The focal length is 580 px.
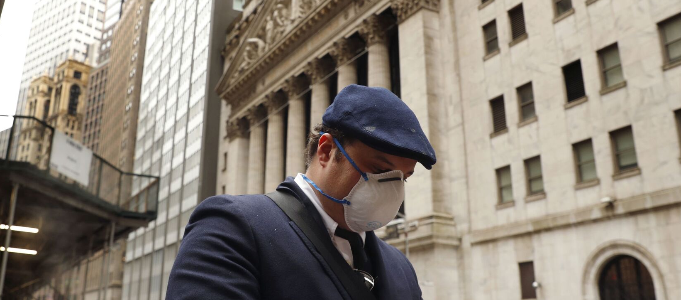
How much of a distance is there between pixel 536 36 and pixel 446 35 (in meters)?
5.95

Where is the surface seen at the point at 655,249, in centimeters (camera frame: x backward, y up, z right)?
(-1940, -333, 1059)

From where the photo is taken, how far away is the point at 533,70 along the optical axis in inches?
978

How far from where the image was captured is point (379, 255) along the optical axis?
261 cm

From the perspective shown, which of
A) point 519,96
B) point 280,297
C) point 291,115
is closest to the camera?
point 280,297

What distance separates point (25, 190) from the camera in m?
17.0

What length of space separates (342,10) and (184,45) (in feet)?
125

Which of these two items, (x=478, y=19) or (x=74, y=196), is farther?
(x=478, y=19)

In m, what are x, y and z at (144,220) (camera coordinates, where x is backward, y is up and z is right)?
(-21.46, -2.58, -7.19)

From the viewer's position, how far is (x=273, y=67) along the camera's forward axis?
45494 mm

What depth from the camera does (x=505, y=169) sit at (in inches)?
1013

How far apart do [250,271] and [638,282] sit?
21.3m

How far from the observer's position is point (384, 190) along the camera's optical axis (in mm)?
2592

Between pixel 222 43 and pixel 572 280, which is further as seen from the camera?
pixel 222 43

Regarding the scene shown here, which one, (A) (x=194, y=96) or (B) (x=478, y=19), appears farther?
(A) (x=194, y=96)

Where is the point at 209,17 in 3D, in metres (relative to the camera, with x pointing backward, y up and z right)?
(-62.07, 14.11, -13.91)

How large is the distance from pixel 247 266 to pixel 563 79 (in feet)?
77.9

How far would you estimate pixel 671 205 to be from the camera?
19182mm

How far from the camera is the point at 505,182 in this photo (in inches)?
1011

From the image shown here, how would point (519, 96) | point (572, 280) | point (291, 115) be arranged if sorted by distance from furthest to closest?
point (291, 115), point (519, 96), point (572, 280)

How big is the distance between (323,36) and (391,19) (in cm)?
600

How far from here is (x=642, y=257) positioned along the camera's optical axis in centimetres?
1969

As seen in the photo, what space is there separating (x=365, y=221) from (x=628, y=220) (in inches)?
812
